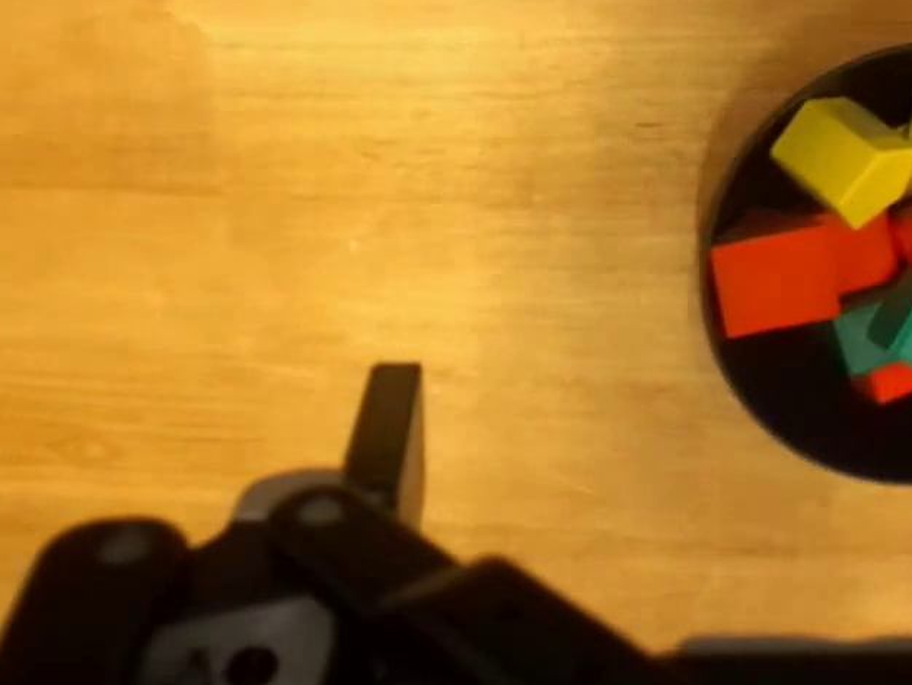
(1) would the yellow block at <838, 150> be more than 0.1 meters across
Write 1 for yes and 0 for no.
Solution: 0
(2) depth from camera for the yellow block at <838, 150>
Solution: 40.7 centimeters
